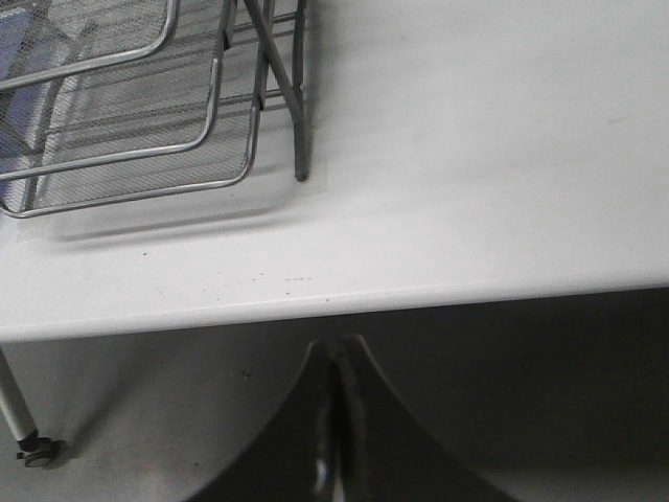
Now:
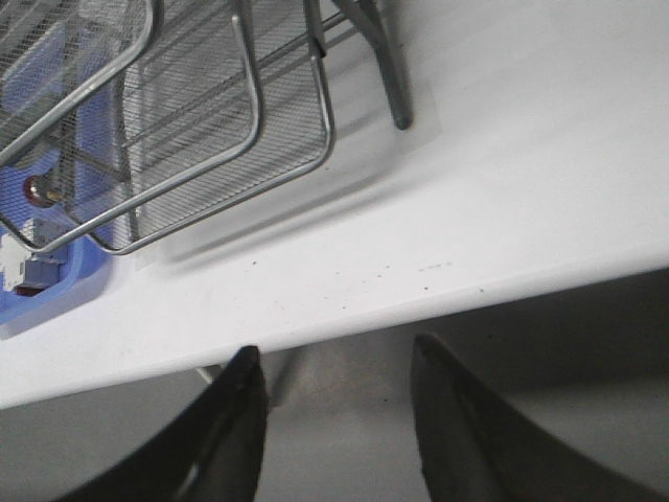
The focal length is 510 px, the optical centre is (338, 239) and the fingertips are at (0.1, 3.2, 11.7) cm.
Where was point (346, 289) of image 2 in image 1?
[223, 285]
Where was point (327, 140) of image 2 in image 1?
[245, 167]
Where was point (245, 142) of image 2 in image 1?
[188, 144]
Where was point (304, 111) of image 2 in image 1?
[229, 147]
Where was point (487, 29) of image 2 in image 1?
[372, 134]
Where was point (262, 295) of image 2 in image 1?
[144, 281]
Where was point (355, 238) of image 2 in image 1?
[241, 250]
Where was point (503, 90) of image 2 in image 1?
[374, 174]
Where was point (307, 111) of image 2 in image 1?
[232, 148]
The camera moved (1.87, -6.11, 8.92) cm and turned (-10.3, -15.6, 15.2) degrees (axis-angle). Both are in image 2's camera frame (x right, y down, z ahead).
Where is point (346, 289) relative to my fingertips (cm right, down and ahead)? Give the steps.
In image 1: (223, 285)
Lens distortion: small
Without the rotation = (223, 285) rotated by (10.3, 15.6, -15.2) degrees = (366, 203)
Disparity in y = 203 - 289 = -86 px
Pixels from centre = 203 - 239 = -36 px
Depth = (focal length * move down - pixels from centre * move ahead) / disparity = (510 * (-6.11) - (-36) * 8.92) / (-86) = (-3116.1 - (-321.12)) / (-86) = -2794.98 / (-86) = 32.5 cm
Right of the camera = (x - centre x) * depth / focal length = (346 - 338) * 32.5 / 510 = 0.5 cm
Down from the camera = (y - centre y) * depth / focal length = (289 - 239) * 32.5 / 510 = 3.2 cm
From the fingertips = (right, down, depth) - fingertips = (0.5, 3.2, 32.5) - (0.1, 3.2, 11.7) = (0.4, 0.0, 20.8) cm
Between the fingers? no
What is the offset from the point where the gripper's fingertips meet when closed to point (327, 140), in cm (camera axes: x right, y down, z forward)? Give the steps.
In image 1: (245, 167)
Lens distortion: small
Without the rotation = (245, 167) rotated by (10.3, 15.6, -15.2) degrees = (354, 82)
Disparity in y = 82 - 140 = -58 px
Pixels from centre = 82 - 239 = -157 px
Depth = (focal length * move down - pixels from centre * move ahead) / disparity = (510 * (-6.11) - (-157) * 8.92) / (-58) = (-3116.1 - (-1400.44)) / (-58) = -1715.66 / (-58) = 29.6 cm
Right of the camera = (x - centre x) * depth / focal length = (327 - 338) * 29.6 / 510 = -0.6 cm
Down from the camera = (y - centre y) * depth / focal length = (140 - 239) * 29.6 / 510 = -5.7 cm
From the fingertips = (right, down, depth) - fingertips = (-0.6, -5.7, 29.6) - (0.1, 3.2, 11.7) = (-0.7, -8.9, 17.9) cm
Between the fingers? no
